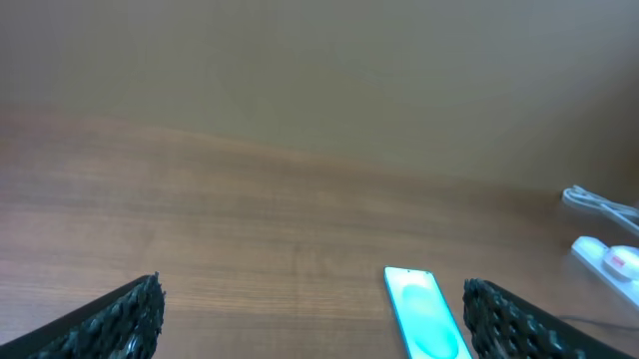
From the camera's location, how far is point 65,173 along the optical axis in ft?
1.375

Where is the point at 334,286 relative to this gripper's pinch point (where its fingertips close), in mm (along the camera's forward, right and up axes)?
(274, 18, -88)

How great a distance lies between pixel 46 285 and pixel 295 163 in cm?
39.9

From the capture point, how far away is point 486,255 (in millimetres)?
503

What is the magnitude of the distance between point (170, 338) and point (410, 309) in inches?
9.63

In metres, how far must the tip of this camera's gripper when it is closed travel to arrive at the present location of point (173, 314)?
0.251

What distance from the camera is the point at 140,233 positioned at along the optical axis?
36.3cm

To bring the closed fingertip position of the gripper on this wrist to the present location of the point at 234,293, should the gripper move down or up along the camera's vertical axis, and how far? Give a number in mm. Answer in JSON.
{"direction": "down", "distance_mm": 81}

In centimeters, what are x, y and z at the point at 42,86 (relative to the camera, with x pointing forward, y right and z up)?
(53.5, -46.4, 15.8)

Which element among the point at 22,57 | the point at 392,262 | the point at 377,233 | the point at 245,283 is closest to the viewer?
the point at 245,283

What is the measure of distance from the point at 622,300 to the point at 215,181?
648mm

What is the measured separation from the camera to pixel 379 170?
0.674 m

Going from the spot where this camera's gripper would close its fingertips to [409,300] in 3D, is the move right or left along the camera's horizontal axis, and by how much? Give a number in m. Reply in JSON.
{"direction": "right", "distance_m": 0.104}

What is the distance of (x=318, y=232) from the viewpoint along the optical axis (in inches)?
17.56

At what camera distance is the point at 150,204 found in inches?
16.06

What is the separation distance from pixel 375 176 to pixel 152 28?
0.465 metres

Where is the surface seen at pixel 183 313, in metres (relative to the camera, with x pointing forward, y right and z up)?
(0.294, -0.125, -0.122)

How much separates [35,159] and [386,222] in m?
0.502

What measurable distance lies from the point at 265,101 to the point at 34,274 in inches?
16.39

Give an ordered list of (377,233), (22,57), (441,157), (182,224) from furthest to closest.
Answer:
(441,157)
(22,57)
(377,233)
(182,224)

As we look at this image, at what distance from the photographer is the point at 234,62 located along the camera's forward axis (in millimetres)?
555

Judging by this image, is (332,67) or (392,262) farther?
(332,67)

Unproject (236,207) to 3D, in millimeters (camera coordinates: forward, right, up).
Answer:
(448, -116, -38)

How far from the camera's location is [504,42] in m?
0.599

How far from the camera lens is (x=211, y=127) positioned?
60.9cm

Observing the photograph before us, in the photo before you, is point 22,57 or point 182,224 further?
point 22,57

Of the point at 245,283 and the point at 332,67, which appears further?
the point at 332,67
